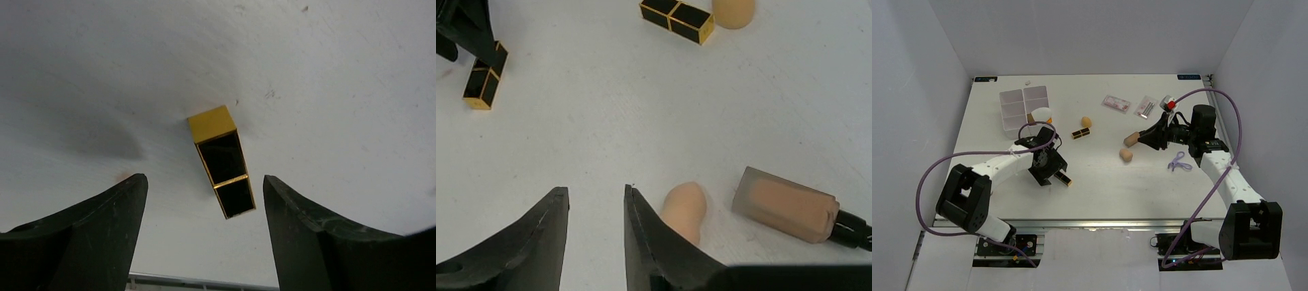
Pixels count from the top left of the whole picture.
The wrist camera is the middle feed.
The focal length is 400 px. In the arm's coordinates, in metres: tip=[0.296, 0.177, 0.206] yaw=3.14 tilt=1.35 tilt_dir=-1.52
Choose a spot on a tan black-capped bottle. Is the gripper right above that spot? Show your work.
Tan black-capped bottle: at (793, 206)
Spot straight below the gripper: (656, 277)
Error right in the picture ≈ 0.105 m
Error up in the picture ≈ 0.041 m
Picture right, in the arm's axes = (cos(yaw), sin(yaw)) = (cos(3.14), sin(3.14)) = (-1.000, 0.002)
Picture up, in the arm's axes = (-sin(yaw), cos(yaw)) = (-0.002, -1.000)
Move = error right × picture right + error up × picture up = 0.105 × (-1.000, 0.002) + 0.041 × (-0.002, -1.000) = (-0.105, -0.041) m
Target = tip + move = (0.296, 0.177) + (-0.105, -0.041) = (0.191, 0.136) m
Distance to move = √((-0.105)² + (-0.041)²) = 0.113 m
Lined up (within 0.02 m)? 0.113 ≥ 0.02, so no
